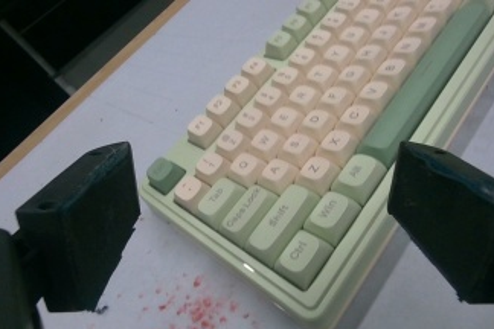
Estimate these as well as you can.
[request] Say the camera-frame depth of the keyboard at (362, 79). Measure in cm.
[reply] 18.8 cm
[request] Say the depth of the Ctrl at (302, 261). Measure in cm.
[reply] 14.0 cm
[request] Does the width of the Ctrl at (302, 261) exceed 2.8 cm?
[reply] no
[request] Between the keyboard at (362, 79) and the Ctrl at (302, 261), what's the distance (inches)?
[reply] 4.4 in
